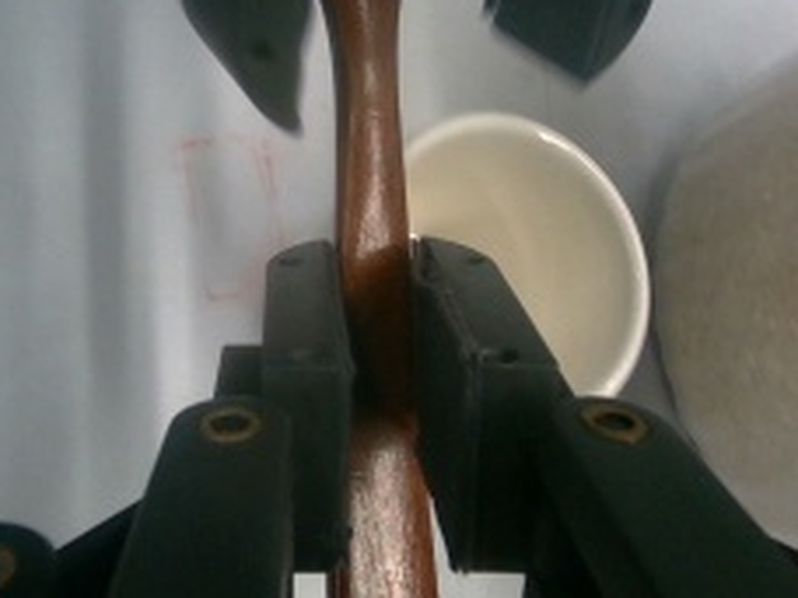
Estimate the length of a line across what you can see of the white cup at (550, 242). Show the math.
Real size ≈ 5.9 cm
Edges: (435, 130), (643, 333)
Size in the image = √((643 - 435)² + (333 - 130)²) = 291 px
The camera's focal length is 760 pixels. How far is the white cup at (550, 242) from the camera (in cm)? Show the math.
Depth = focal length · real size / size in the image = 760 · 5.9 / 291 = 15.4 cm
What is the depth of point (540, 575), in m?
0.074
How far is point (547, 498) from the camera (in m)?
0.071
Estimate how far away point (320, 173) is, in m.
0.216
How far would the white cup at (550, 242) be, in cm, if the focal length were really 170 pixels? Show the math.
Depth = focal length · real size / size in the image = 170 · 5.9 / 291 = 3.4 cm
